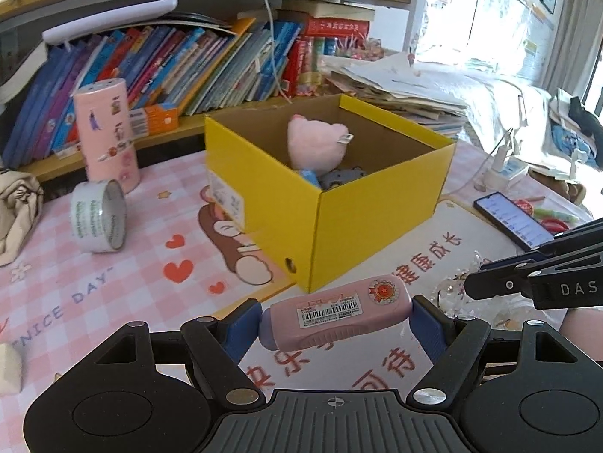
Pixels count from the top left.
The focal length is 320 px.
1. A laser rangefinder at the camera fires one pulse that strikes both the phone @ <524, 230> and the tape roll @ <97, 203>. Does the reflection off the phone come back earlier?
no
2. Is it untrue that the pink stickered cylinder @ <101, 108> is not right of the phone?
no
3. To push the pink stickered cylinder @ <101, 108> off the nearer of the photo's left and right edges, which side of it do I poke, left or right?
right
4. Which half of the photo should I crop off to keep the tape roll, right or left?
right
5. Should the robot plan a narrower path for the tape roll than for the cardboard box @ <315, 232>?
yes
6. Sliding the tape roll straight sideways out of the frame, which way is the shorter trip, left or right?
left
